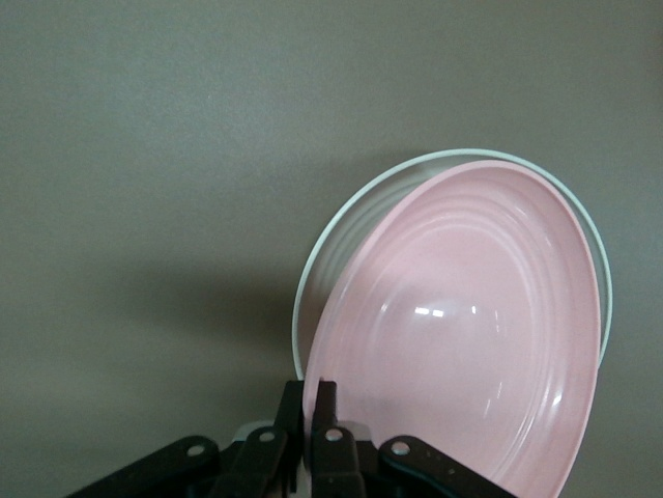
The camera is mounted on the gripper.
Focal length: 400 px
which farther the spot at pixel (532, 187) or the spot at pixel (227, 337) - The spot at pixel (227, 337).
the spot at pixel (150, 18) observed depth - 0.204 metres.
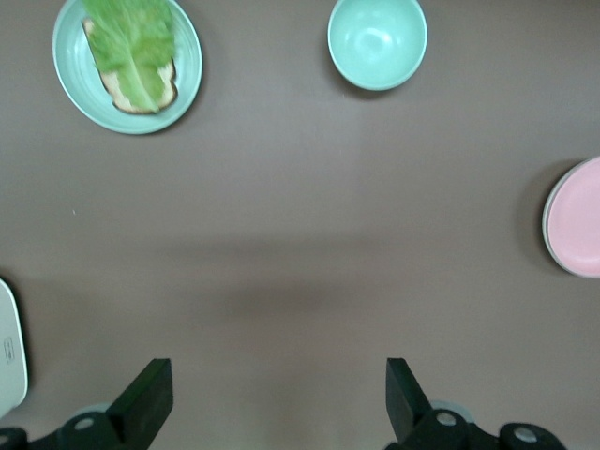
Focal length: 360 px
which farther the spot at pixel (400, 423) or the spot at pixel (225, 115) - The spot at pixel (225, 115).
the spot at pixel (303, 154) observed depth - 0.557 metres.
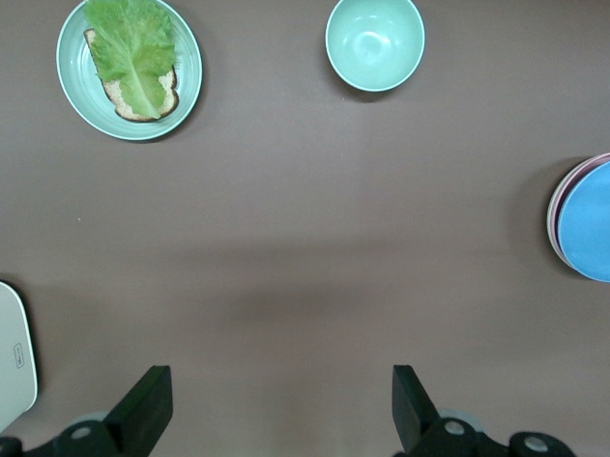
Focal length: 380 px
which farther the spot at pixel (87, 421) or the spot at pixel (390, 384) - The spot at pixel (390, 384).
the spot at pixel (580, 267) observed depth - 0.604 metres.
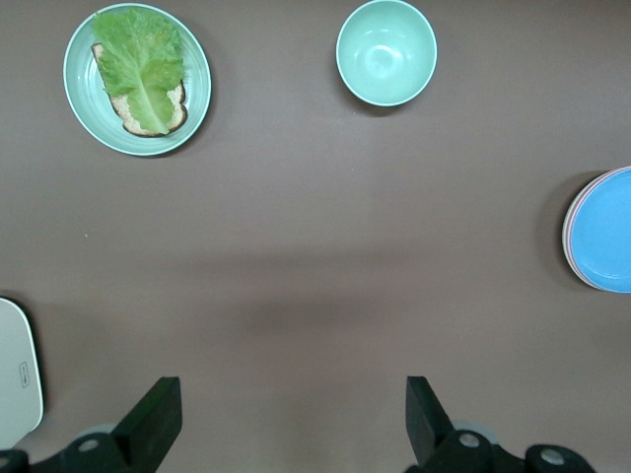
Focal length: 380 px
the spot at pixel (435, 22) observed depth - 0.549 metres.
